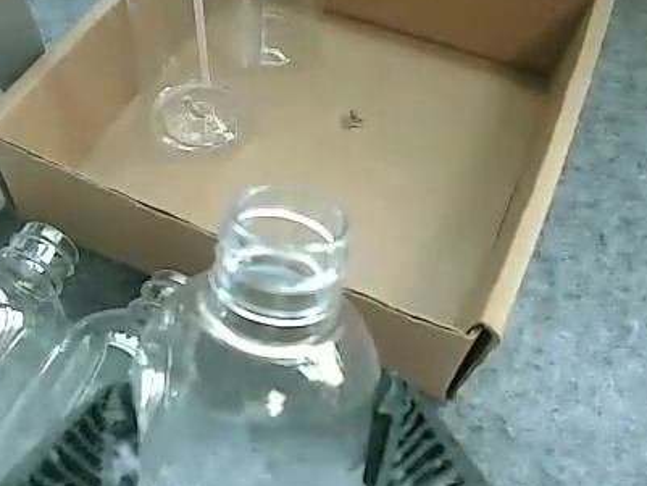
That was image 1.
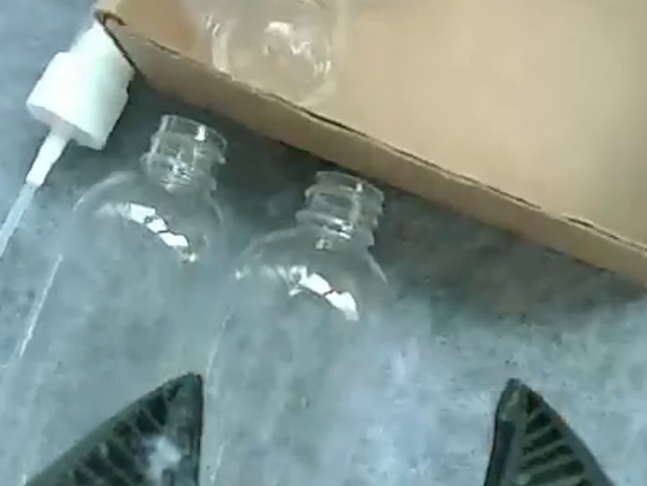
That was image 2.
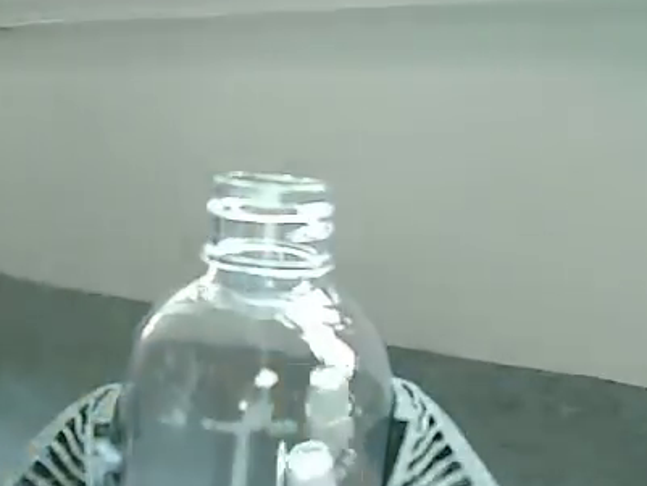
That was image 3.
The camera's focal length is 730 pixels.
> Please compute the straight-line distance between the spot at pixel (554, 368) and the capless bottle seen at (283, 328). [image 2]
6.9 cm.
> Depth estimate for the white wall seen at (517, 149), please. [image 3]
42.7 cm.
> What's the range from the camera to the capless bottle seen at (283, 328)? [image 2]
19.1 cm.
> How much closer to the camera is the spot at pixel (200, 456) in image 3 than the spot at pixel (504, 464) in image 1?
8.8 cm.
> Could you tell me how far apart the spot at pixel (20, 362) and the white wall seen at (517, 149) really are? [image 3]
40.5 cm.
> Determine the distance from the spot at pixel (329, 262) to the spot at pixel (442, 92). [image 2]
5.6 cm.
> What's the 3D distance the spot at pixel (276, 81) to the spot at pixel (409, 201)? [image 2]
5.0 cm.
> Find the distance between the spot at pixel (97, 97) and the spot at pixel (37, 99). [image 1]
3.2 cm.
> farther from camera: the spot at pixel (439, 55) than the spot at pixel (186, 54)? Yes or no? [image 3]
No.
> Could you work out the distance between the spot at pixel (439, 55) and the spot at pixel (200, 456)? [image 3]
34.8 cm.
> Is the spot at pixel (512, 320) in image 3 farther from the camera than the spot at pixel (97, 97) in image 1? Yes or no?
Yes.
